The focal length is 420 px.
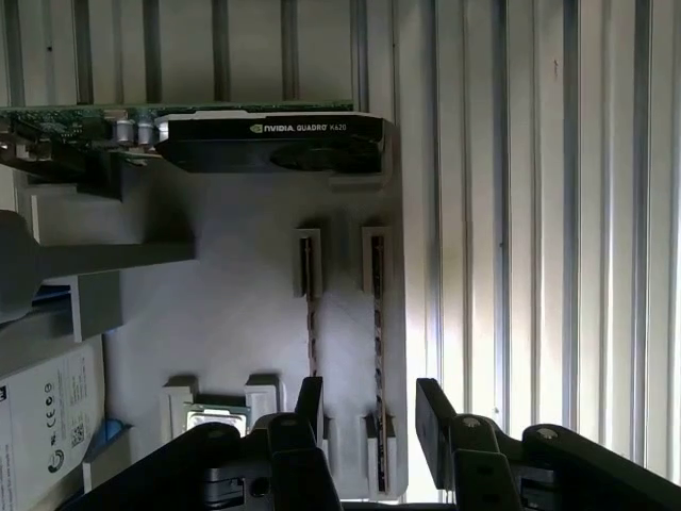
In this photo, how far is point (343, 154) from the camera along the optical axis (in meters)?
0.188

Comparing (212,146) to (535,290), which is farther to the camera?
(535,290)

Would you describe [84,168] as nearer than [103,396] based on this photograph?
Yes

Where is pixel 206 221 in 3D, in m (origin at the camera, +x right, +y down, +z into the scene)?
(-0.075, -0.021, 0.234)

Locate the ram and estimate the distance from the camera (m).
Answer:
(378,331), 0.234 m

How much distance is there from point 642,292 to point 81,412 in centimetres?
31.5

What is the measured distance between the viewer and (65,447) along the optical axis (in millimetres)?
203

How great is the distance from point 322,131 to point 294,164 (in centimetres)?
5.1

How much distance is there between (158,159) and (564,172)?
0.227m

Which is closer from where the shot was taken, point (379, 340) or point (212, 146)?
point (212, 146)

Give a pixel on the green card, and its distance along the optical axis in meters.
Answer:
(214, 132), 0.158 meters

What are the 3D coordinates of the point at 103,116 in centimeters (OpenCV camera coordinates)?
(-9.1, -5.5, 15.9)

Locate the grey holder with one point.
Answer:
(235,309)

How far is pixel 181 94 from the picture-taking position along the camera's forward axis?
23.4cm

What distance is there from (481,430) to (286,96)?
0.646 feet

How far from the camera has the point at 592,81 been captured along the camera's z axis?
23.2 cm

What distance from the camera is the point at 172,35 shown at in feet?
0.760

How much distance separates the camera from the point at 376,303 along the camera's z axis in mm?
234

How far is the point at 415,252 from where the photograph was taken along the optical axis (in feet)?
0.778

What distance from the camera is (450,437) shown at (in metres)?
0.101
